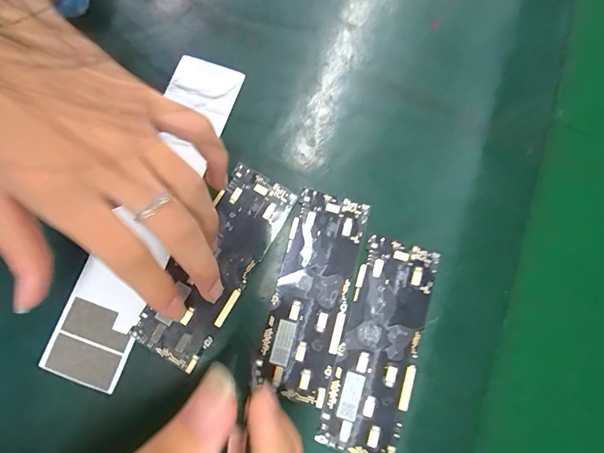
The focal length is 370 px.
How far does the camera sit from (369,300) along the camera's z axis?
0.229 m

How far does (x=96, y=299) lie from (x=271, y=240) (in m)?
0.111

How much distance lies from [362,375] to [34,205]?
7.52 inches

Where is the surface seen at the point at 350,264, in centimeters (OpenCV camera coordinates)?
(3.0, 2.4, 23.3)

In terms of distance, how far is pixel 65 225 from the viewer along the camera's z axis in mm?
156

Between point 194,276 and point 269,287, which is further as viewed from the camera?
point 269,287

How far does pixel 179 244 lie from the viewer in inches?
7.26

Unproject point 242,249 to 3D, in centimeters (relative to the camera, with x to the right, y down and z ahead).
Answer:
(-3.7, 1.4, 22.7)

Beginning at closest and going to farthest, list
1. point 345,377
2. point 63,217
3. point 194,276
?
point 63,217, point 194,276, point 345,377

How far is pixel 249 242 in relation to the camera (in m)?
0.228

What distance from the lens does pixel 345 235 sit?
9.30 inches

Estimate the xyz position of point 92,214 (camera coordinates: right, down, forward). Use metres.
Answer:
(-0.095, -0.006, 0.160)

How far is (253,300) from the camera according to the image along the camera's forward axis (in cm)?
22.3

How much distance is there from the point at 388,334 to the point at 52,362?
0.649 ft

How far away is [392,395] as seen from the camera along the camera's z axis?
21.7cm

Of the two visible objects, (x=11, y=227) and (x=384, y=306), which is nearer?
(x=11, y=227)

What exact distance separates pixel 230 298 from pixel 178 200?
0.073 meters

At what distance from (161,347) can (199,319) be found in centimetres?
2.7

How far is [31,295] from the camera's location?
17.1cm

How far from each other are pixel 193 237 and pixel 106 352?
0.303 ft

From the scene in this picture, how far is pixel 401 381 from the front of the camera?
21.9cm

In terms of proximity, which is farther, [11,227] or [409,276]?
[409,276]

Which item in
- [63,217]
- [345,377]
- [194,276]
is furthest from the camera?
[345,377]
